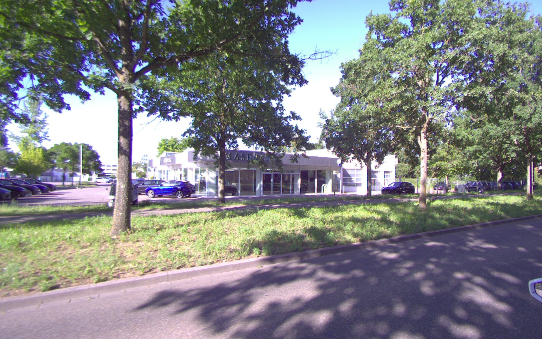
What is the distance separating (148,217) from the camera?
8560mm

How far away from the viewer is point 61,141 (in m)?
62.4

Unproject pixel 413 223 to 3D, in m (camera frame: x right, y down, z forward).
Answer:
(4.29, 1.52, 8.49)

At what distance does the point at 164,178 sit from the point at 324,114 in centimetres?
2763

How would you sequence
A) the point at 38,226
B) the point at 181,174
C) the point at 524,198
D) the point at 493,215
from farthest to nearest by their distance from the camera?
the point at 181,174 → the point at 524,198 → the point at 493,215 → the point at 38,226

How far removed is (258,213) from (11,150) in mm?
50249

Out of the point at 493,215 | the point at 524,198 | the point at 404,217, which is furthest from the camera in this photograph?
the point at 524,198

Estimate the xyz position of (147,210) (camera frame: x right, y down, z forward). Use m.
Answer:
(-4.80, 1.44, 10.64)

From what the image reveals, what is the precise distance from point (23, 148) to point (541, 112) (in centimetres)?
5947

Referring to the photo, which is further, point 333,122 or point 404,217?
point 333,122

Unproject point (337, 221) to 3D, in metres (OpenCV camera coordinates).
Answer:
(1.95, 1.43, 8.37)

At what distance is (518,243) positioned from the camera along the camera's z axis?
6.40 metres

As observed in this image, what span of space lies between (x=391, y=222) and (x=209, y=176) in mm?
22115

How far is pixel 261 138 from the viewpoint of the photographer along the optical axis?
1714cm

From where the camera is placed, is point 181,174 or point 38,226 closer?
point 38,226

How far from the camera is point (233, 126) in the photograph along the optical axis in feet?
56.9

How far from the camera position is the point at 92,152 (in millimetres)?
60675

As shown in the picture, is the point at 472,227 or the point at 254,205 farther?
the point at 254,205

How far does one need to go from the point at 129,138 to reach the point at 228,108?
1017 centimetres

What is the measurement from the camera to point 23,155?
133 feet

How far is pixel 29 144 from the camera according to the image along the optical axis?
146 ft

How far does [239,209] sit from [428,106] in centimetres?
828

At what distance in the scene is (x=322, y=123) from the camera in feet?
71.0
